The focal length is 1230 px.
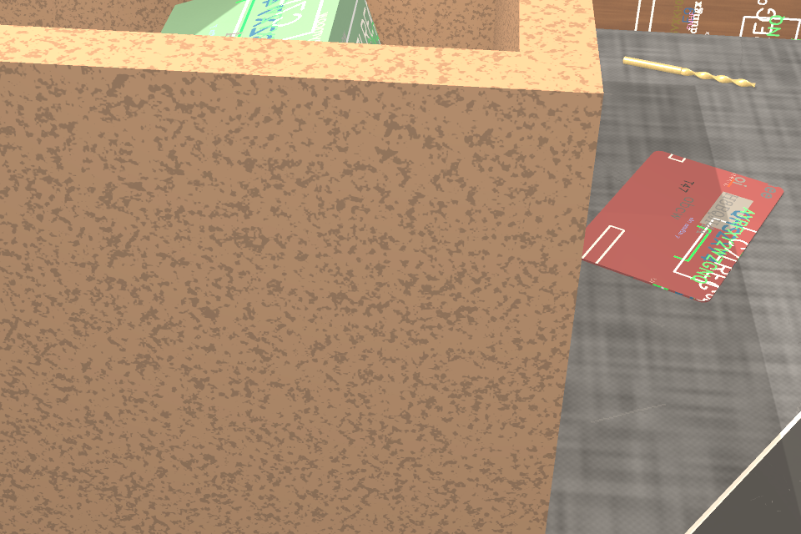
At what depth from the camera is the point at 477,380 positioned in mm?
217

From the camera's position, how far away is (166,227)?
0.664 feet

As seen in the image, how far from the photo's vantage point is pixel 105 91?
188 millimetres

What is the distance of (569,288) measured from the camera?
204 mm

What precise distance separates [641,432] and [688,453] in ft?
0.050

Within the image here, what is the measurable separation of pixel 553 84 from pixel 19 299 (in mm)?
100

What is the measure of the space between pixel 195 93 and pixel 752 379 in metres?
0.254

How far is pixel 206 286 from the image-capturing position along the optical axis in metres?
0.209

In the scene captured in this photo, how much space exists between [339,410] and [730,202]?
28.6 cm

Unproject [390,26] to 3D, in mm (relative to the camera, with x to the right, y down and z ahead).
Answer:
(-4, -88, 448)

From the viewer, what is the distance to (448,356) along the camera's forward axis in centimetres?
21.4

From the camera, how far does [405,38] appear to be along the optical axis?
0.450 metres

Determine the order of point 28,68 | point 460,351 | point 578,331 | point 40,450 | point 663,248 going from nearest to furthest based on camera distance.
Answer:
point 28,68
point 460,351
point 40,450
point 578,331
point 663,248

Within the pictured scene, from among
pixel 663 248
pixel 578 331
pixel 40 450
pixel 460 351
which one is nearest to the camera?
pixel 460 351

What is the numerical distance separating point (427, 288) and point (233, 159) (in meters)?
0.039

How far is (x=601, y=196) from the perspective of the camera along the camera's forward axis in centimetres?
47.3

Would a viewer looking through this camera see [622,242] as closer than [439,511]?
No

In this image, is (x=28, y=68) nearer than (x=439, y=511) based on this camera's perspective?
Yes

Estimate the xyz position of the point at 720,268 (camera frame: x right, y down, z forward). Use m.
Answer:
(0.113, 0.000, 0.435)

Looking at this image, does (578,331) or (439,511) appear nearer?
(439,511)

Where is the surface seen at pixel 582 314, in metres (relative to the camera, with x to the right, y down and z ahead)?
(0.061, 0.016, 0.414)

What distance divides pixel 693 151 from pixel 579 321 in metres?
0.127

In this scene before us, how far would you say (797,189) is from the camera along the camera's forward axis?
47.9cm
